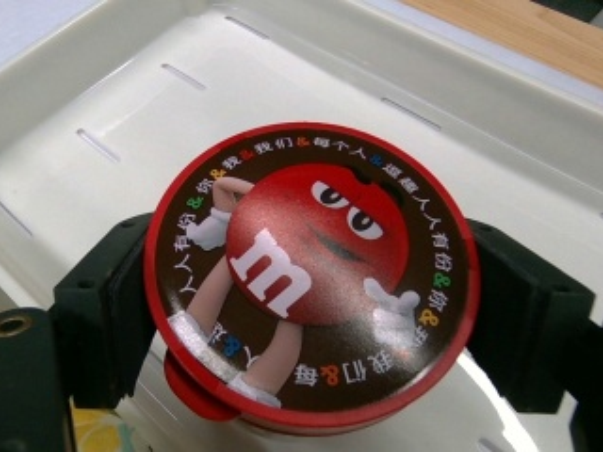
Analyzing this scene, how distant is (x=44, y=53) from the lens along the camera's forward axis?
7.62 inches

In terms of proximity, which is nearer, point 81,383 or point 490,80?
point 81,383

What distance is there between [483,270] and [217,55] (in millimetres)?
206

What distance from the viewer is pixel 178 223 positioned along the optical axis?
86 mm

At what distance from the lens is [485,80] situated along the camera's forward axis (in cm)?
19.5

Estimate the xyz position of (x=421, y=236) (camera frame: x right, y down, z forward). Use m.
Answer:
(0.025, 0.002, 0.089)

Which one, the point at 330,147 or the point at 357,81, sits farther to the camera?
the point at 357,81

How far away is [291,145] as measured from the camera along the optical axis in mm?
98

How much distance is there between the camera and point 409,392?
74mm

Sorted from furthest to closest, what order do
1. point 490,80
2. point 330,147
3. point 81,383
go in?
1. point 490,80
2. point 330,147
3. point 81,383

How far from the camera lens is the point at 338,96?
0.227m

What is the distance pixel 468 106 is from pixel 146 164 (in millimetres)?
163

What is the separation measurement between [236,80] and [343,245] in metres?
0.174

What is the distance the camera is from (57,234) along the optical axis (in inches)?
7.14

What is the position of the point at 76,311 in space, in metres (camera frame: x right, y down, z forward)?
(-0.038, 0.015, 0.066)

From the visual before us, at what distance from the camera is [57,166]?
0.652 feet

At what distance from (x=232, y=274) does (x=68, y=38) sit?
192 millimetres

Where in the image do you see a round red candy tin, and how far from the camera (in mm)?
(309, 274), 83 mm
